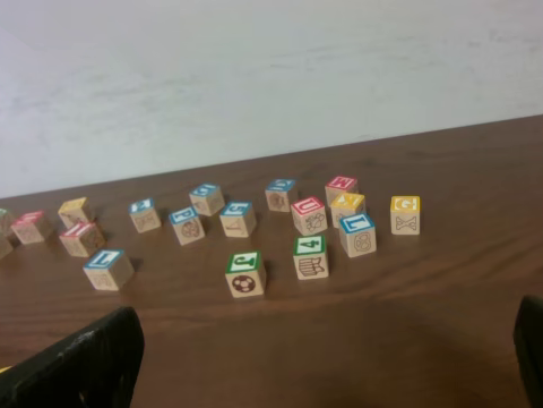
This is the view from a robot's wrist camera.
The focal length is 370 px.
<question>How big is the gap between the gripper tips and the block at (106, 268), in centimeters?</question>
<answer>34.3</answer>
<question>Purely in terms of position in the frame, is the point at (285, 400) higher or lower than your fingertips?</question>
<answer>lower</answer>
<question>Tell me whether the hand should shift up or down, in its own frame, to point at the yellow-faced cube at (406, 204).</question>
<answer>down</answer>
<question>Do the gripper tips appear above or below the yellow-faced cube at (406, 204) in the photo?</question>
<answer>below</answer>
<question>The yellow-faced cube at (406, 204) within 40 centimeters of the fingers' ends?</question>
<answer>yep</answer>
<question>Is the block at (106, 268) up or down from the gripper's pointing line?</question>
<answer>down</answer>
